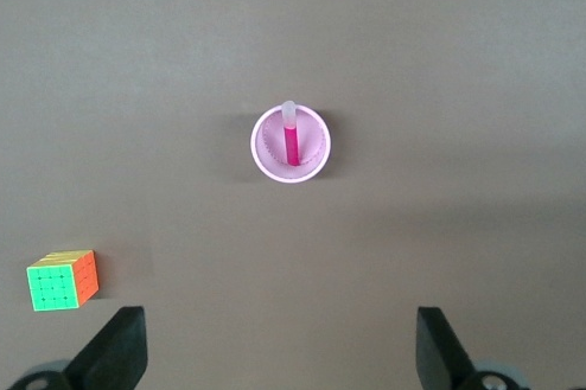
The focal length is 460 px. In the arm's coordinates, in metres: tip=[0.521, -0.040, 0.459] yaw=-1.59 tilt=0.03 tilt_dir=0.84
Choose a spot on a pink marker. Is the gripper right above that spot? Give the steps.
Pink marker: pixel (292, 136)
Going straight down, the gripper lands at: (311, 185)
Gap right in the picture ≈ -0.020 m
Gap up in the picture ≈ 0.068 m
Picture right, in the arm's axes = (cos(yaw), sin(yaw)) = (cos(-1.59), sin(-1.59)) = (-0.019, -1.000)
Picture up, in the arm's axes = (-sin(yaw), cos(yaw)) = (1.000, -0.019)
Move = gap right × picture right + gap up × picture up = -0.020 × (-0.019, -1.000) + 0.068 × (1.000, -0.019) = (0.068, 0.019) m
Target = tip + move = (0.521, -0.040) + (0.068, 0.019) = (0.589, -0.021) m
Distance to move = √(0.068² + 0.019²) = 0.071 m
Lined up (within 0.02 m)? 0.071 ≥ 0.02, so no
